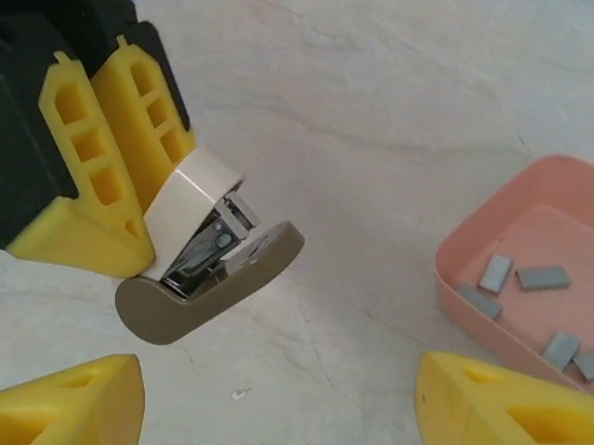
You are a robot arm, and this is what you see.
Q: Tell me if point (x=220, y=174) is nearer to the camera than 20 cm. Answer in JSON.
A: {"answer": true}
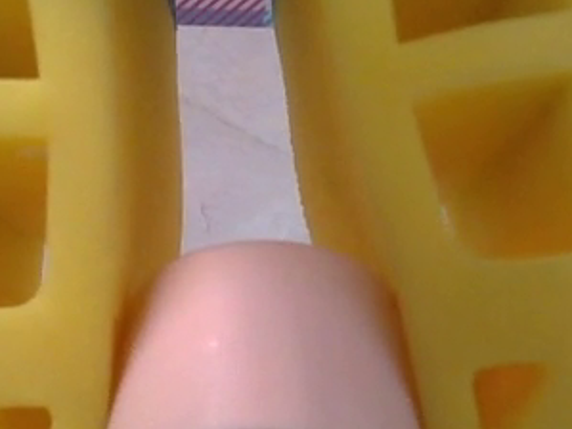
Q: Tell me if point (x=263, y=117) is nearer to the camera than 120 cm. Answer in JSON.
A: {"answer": true}
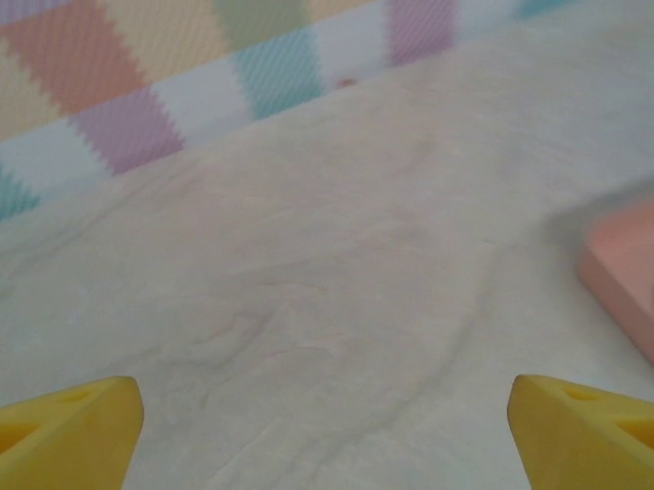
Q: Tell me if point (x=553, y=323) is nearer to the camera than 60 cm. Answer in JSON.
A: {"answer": true}
